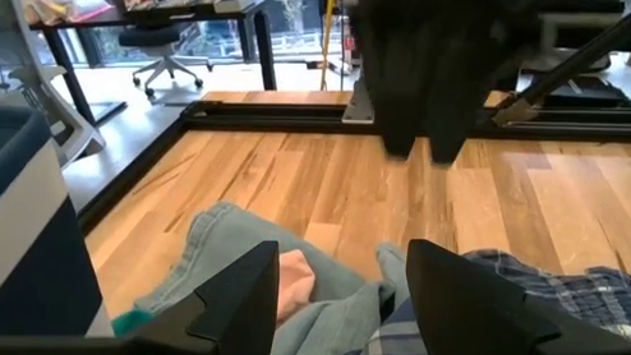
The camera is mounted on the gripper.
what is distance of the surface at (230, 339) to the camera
62 millimeters
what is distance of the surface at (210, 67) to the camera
3570 millimeters
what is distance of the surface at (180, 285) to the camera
413 millimeters
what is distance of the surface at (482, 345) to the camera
68 millimeters
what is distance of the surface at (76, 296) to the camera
180 millimeters
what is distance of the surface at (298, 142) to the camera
677 millimeters
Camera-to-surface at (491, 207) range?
505 millimeters
